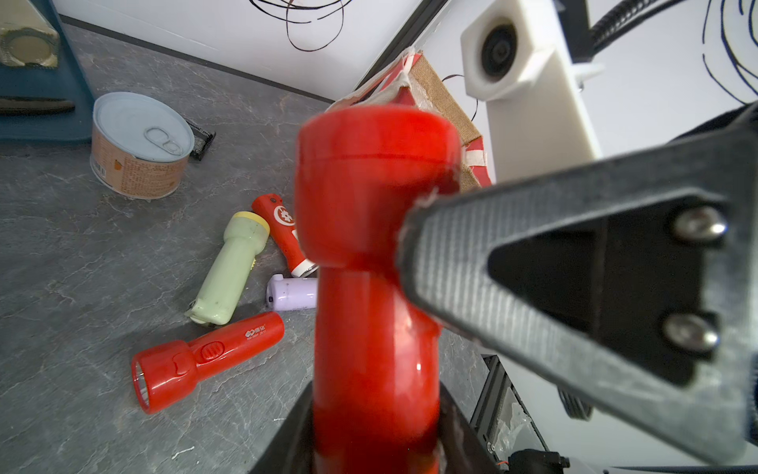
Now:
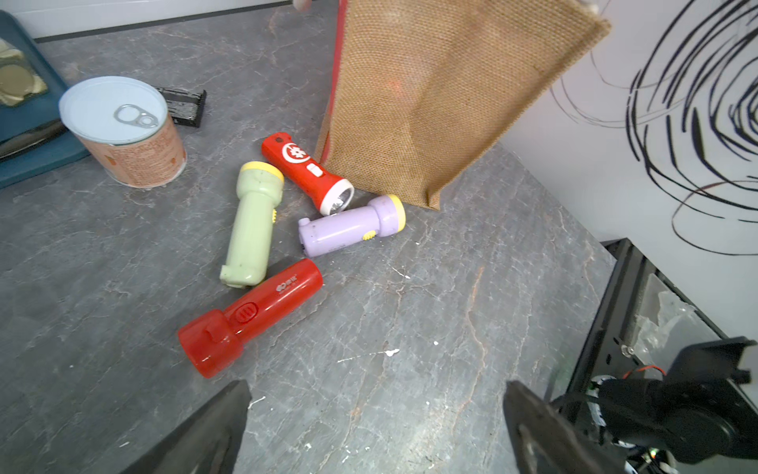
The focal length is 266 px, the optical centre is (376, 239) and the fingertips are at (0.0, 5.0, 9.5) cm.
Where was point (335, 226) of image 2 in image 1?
[305, 289]
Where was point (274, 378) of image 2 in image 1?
[208, 427]
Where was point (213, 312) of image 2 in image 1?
[179, 342]
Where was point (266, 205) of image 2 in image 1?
[250, 253]
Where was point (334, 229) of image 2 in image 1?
[303, 291]
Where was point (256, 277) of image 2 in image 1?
[224, 317]
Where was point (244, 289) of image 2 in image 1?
[207, 326]
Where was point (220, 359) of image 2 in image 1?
[174, 394]
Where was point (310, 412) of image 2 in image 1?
[236, 471]
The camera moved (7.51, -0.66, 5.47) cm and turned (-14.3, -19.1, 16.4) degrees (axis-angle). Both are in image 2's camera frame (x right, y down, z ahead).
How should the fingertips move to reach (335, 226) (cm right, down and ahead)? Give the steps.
In image 1: (305, 289)
Lens distortion: small
Corrected for the turn = (305, 289) rotated by (14.3, 19.1, -16.4) degrees = (402, 227)
Shift in x = 402 - 335 = 67 px
Pixels from centre = 402 - 376 = 26 px
Depth = (focal length × move right - pixels from centre × move ahead) / shift = (266 × 7.51 - 26 × 5.47) / 67 = (1997.66 - 142.22) / 67 = 1855.44 / 67 = 27.7 cm
Right of the camera = (x - centre x) × depth / focal length = (335 - 376) × 27.7 / 266 = -4.3 cm
Down from the camera = (y - centre y) × depth / focal length = (226 - 239) × 27.7 / 266 = -1.4 cm
Offset = (right, down, depth) - fingertips = (-4.3, -1.4, 27.7) - (0.0, 5.0, 9.5) = (-4.3, -6.4, 18.2) cm
Between the fingers? no
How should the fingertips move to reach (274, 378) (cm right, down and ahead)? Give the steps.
In image 1: (208, 427)
Lens distortion: small
Corrected for the turn = (208, 427) rotated by (14.3, 19.1, -16.4) degrees = (362, 347)
Shift in x = 362 - 274 = 88 px
Pixels from centre = 362 - 376 = -14 px
Depth = (focal length × move right - pixels from centre × move ahead) / shift = (266 × 7.51 - (-14) × 5.47) / 88 = (1997.66 - (-76.58)) / 88 = 2074.24 / 88 = 23.6 cm
Right of the camera ≈ -9.1 cm
Down from the camera ≈ 11.5 cm
Offset = (right, down, depth) - fingertips = (-9.1, 11.5, 23.6) - (0.0, 5.0, 9.5) = (-9.1, 6.5, 14.1) cm
Between the fingers? no
